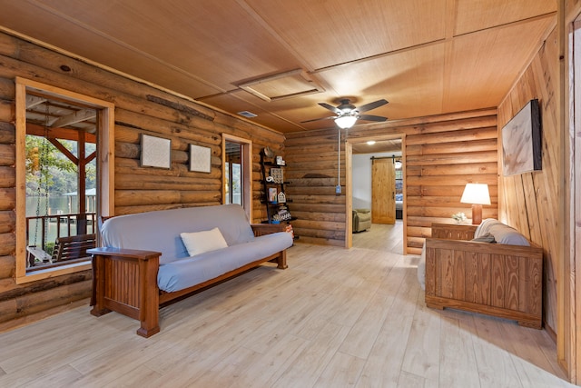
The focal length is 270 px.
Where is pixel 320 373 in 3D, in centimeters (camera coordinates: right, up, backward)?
(19, -113, -171)

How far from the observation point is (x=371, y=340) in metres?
2.09

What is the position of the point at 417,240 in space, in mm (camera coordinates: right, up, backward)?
(2251, -823, -4828)

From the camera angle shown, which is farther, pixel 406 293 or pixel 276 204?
pixel 276 204

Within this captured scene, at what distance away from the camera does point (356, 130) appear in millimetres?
5375

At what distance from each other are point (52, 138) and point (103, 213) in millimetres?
1744

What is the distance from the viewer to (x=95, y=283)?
252cm

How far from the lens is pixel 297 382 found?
164cm

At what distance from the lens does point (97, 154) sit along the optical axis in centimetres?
300

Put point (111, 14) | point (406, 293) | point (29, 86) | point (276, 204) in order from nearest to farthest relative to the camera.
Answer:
point (111, 14) < point (29, 86) < point (406, 293) < point (276, 204)

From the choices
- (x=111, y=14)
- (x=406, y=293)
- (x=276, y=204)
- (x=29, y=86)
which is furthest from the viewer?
(x=276, y=204)

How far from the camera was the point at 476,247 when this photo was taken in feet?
8.12

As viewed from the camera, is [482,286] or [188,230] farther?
[188,230]

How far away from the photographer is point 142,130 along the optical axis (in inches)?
130

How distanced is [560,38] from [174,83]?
3539 mm

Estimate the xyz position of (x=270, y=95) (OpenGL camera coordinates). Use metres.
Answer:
(-0.27, 1.35, -3.73)

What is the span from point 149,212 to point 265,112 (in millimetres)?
2423

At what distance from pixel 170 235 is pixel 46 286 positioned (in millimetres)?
1139

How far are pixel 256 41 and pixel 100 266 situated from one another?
98.7 inches

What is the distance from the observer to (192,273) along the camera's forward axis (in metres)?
2.36

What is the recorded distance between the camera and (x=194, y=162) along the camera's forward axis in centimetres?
393

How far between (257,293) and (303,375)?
143 centimetres

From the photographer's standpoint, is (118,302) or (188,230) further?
(188,230)
